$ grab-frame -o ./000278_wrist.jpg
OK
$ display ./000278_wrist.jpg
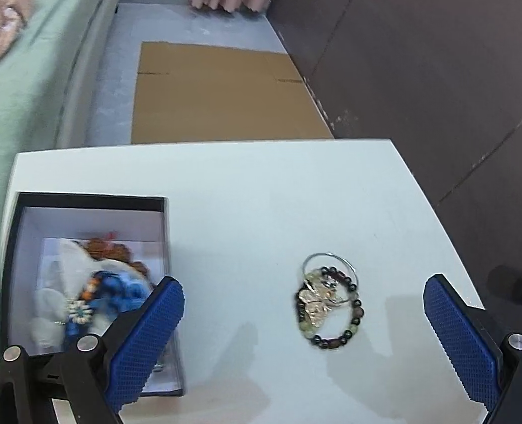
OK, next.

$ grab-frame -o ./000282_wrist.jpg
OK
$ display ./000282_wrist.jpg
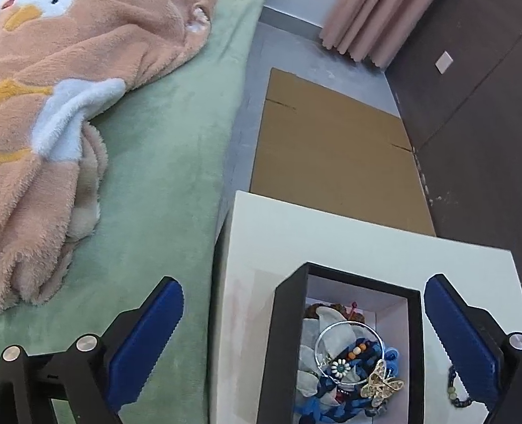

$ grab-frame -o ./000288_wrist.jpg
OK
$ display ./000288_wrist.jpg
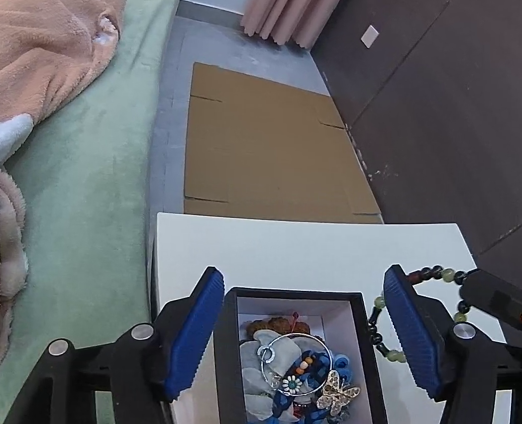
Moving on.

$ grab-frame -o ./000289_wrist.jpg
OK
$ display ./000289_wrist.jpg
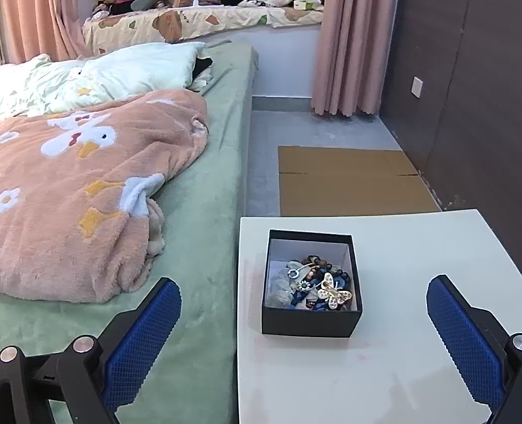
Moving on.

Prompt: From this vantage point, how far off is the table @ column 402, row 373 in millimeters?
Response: 294

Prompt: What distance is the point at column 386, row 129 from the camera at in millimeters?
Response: 1761

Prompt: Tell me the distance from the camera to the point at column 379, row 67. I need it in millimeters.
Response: 1589

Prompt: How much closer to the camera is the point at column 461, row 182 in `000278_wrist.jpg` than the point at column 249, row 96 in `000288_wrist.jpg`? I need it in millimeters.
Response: 570

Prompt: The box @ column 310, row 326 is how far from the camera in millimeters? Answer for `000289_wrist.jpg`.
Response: 324

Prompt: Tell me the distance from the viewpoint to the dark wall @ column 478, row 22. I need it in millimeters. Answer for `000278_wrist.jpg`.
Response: 493

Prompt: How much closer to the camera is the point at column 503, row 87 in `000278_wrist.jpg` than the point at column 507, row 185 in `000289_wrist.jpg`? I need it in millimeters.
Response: 285

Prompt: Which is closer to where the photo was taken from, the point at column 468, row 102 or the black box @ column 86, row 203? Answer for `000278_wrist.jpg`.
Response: black box @ column 86, row 203

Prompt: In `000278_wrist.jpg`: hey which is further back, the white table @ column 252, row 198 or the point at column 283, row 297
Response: white table @ column 252, row 198

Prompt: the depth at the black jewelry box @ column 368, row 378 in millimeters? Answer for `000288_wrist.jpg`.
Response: 199

